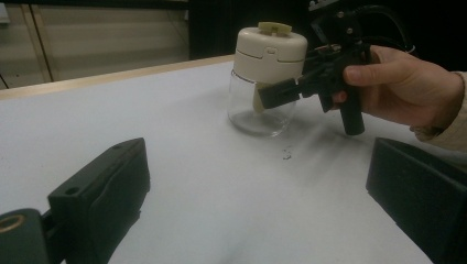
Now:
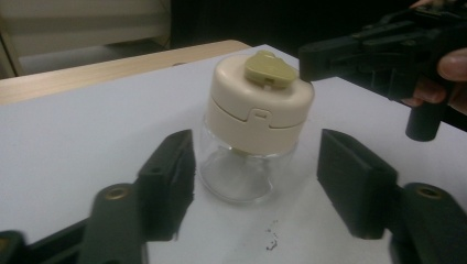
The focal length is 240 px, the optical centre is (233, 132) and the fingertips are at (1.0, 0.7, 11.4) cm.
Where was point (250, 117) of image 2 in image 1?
[264, 54]
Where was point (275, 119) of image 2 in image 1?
[281, 55]
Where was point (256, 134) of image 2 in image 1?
[269, 67]
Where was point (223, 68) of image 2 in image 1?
[245, 31]
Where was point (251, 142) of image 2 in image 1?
[267, 74]
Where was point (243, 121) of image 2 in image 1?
[260, 58]
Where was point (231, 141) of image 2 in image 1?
[254, 76]
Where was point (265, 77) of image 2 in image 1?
[272, 26]
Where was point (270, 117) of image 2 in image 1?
[277, 53]
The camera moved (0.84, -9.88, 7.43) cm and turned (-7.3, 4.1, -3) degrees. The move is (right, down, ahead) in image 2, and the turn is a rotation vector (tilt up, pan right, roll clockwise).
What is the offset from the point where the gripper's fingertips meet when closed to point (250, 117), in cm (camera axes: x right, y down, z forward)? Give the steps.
Same point in image 1: (264, 54)
Lens distortion: small
Corrected for the turn = (264, 54) rotated by (7.3, -4.1, 3) degrees = (253, 21)
Parallax in y = 21 − 117 = -96 px
Pixels from centre = 21 − 132 = -111 px
Depth = (focal length × move down − pixels from centre × move ahead) / parallax = (240 × (-9.88) − (-111) × 7.43) / (-96) = (-2371.2 − (-824.73)) / (-96) = -1546.47 / (-96) = 16.1 cm
Right of the camera = (x − centre x) × depth / focal length = (250 − 233) × 16.1 / 240 = 1.1 cm
Down from the camera = (y − centre y) × depth / focal length = (117 − 132) × 16.1 / 240 = -1.0 cm
Offset = (right, down, depth) − fingertips = (1.1, -1.0, 16.1) − (1.0, 0.7, 11.4) = (0.1, -1.7, 4.7) cm
Would closing now pinch that exact spot? no
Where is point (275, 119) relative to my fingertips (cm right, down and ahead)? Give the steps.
Same point in image 1: (281, 55)
Lens distortion: small
Corrected for the turn = (281, 55) rotated by (7.3, -4.1, 3) degrees = (270, 23)
Parallax in y = 23 − 119 = -96 px
Pixels from centre = 23 − 132 = -109 px
Depth = (focal length × move down − pixels from centre × move ahead) / parallax = (240 × (-9.88) − (-109) × 7.43) / (-96) = (-2371.2 − (-809.87)) / (-96) = -1561.33 / (-96) = 16.3 cm
Right of the camera = (x − centre x) × depth / focal length = (275 − 233) × 16.3 / 240 = 2.9 cm
Down from the camera = (y − centre y) × depth / focal length = (119 − 132) × 16.3 / 240 = -0.9 cm
Offset = (right, down, depth) − fingertips = (2.9, -0.9, 16.3) − (1.0, 0.7, 11.4) = (1.9, -1.6, 4.9) cm
Would closing now pinch that exact spot? no
